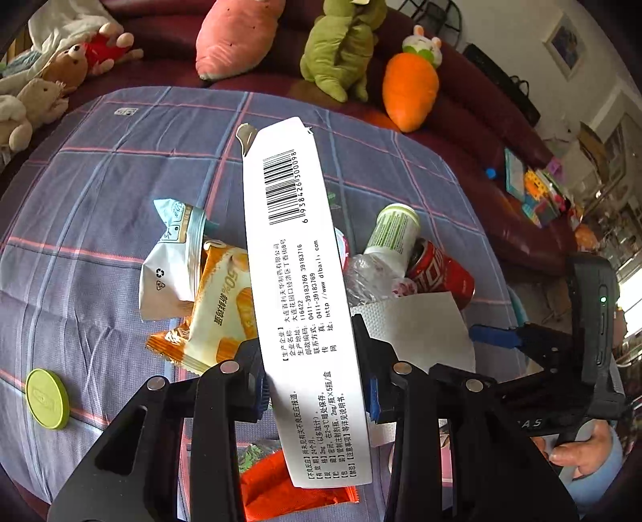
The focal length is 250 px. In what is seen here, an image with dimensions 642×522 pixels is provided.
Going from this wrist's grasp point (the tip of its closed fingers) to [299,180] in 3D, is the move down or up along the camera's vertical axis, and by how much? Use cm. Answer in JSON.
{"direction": "up", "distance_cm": 6.8}

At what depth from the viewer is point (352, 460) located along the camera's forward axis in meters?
0.07

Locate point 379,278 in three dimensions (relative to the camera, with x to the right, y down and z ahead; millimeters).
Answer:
(62, 17, 226)

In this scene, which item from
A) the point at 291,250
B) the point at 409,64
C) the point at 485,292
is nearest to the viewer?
the point at 291,250

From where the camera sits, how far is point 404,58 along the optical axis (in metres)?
0.65

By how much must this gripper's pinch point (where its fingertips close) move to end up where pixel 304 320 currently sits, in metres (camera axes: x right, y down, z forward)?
(-0.003, -0.014, -0.046)

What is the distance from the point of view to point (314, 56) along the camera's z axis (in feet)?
1.92

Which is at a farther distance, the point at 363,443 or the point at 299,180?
the point at 299,180

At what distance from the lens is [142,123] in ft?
0.91

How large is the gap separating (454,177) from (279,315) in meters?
0.63

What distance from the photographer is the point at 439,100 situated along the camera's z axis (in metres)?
0.83

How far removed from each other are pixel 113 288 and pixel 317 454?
212 mm

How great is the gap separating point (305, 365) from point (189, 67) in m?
0.92

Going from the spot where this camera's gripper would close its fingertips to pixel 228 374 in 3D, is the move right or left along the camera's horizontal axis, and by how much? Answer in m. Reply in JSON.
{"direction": "left", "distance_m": 0.028}

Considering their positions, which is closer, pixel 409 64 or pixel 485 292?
pixel 485 292

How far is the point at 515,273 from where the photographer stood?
3.359 feet

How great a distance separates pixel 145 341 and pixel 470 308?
404 millimetres

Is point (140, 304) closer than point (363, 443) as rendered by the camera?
No

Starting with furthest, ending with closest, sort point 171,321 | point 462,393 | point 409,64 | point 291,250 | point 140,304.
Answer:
point 409,64, point 171,321, point 140,304, point 291,250, point 462,393

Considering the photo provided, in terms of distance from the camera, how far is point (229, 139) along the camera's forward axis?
31.5 centimetres

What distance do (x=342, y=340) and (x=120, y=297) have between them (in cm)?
20.2

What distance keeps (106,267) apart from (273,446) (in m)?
0.22

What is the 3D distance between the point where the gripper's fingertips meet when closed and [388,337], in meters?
0.10

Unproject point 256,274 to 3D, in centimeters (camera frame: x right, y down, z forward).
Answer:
(-2.2, 0.5, 9.2)

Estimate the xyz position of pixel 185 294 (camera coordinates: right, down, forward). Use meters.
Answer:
(-0.096, 0.025, 0.167)

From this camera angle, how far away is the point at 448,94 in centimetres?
82.1

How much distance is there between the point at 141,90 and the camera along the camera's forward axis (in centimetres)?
31.7
